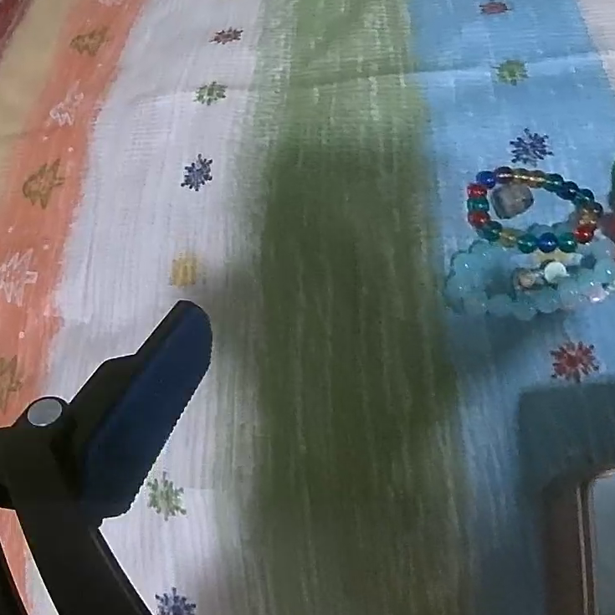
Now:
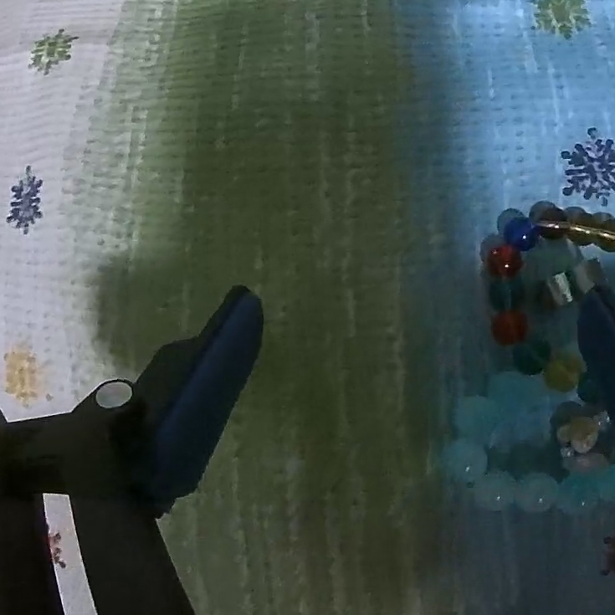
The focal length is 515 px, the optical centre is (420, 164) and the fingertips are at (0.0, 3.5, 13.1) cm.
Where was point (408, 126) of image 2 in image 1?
[426, 133]
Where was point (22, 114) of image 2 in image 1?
[189, 126]
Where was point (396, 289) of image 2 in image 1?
[421, 207]
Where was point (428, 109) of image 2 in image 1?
[436, 124]
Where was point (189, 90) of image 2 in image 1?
[303, 115]
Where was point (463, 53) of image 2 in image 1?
[455, 96]
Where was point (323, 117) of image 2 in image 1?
[380, 129]
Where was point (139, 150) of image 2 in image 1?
[274, 144]
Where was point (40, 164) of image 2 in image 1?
[208, 152]
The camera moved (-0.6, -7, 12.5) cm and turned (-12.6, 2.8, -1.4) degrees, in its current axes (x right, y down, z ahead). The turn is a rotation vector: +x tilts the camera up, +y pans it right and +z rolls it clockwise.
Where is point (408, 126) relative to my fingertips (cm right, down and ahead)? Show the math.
Match in image 1: (426, 133)
Lens distortion: small
Corrected for the turn = (426, 133) rotated by (12.6, -2.8, 1.4) degrees = (403, 16)
Shift in y = 16 - 126 = -110 px
Pixels from centre = 16 - 164 = -148 px
Depth = (focal length * move down - pixels from centre * move ahead) / shift = (515 * (-7) - (-148) * 12.5) / (-110) = (-3605 - (-1850)) / (-110) = -1755 / (-110) = 16.0 cm
Right of the camera = (x - centre x) * depth / focal length = (408 - 420) * 16.0 / 515 = -0.4 cm
Down from the camera = (y - centre y) * depth / focal length = (126 - 164) * 16.0 / 515 = -1.2 cm
Offset = (right, down, depth) - fingertips = (-0.4, -1.2, 16.0) - (0.0, 3.5, 13.1) = (-0.4, -4.7, 2.9) cm
Would the fingertips close on that exact spot? no
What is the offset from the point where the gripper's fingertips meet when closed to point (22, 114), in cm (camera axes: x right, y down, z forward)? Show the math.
Match in image 1: (189, 126)
Lens distortion: too large to triangulate
Estimated depth ≈ 14.9 cm
Right of the camera ≈ -14.9 cm
Down from the camera ≈ -1.9 cm
Offset = (right, down, depth) - fingertips = (-14.9, -1.9, 14.9) - (0.0, 3.5, 13.1) = (-14.9, -5.4, 1.8) cm
Would the fingertips close on that exact spot? no
